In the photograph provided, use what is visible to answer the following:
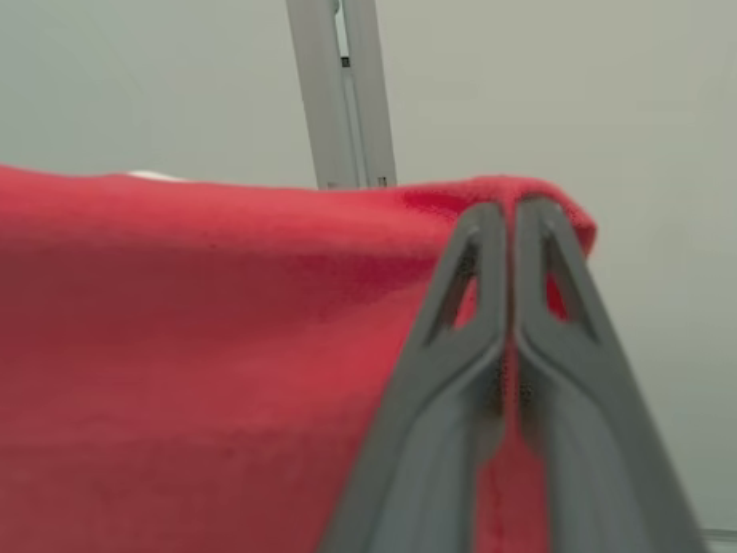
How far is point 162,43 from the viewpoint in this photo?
2.399ft

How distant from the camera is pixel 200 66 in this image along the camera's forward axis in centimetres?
73.4

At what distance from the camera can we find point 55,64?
2.511 ft

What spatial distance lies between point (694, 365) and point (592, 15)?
1.216ft

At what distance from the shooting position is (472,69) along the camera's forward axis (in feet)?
2.231

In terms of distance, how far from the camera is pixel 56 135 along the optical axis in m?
0.803

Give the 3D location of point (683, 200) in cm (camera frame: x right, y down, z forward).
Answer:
(28.8, -6.7, 69.3)

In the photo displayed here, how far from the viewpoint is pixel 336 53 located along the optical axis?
27.62 inches

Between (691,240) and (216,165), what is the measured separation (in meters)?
0.457

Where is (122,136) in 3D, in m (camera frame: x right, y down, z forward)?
(-0.236, -0.136, 0.788)

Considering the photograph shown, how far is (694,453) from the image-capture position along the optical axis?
826 millimetres

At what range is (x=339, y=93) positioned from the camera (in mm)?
720

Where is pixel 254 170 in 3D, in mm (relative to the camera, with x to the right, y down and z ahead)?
(-107, -102, 769)

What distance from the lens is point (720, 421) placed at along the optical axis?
802mm
